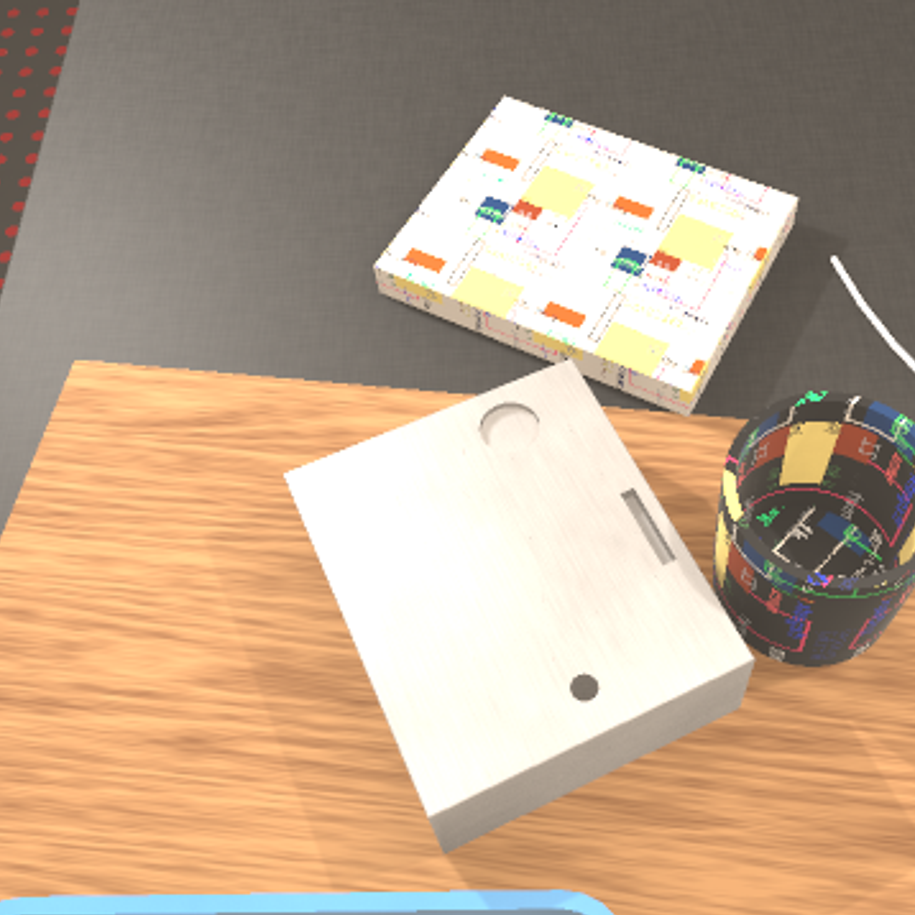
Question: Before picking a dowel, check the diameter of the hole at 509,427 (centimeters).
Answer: 2.7

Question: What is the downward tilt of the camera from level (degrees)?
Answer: 58

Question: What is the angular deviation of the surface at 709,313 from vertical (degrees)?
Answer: 90

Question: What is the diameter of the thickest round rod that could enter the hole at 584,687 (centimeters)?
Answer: 1.1

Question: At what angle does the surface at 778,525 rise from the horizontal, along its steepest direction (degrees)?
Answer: 1

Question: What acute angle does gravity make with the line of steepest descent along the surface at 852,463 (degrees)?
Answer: 2

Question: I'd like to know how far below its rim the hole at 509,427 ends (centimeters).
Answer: 0.4

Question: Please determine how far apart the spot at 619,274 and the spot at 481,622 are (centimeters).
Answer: 21.8

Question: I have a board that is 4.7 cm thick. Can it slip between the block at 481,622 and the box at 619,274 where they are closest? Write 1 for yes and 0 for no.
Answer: 0

